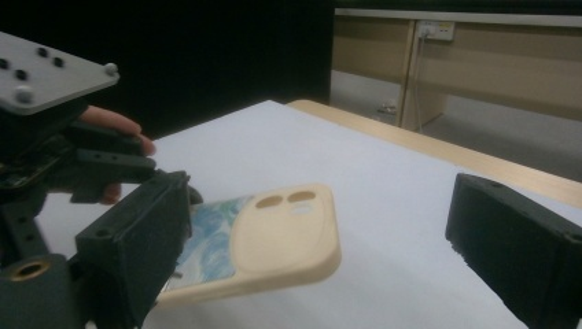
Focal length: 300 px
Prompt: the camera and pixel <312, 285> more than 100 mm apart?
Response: yes

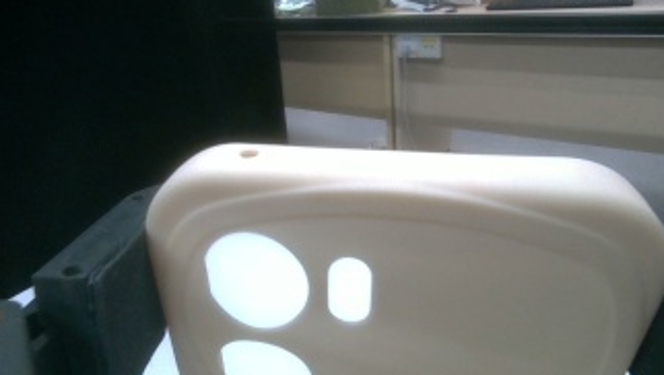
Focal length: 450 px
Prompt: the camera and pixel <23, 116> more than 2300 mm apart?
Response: no

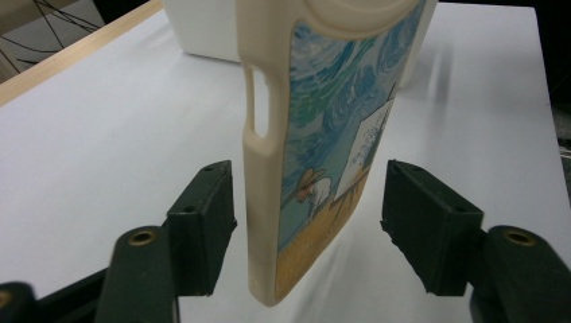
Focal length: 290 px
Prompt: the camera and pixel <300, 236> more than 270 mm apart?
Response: no

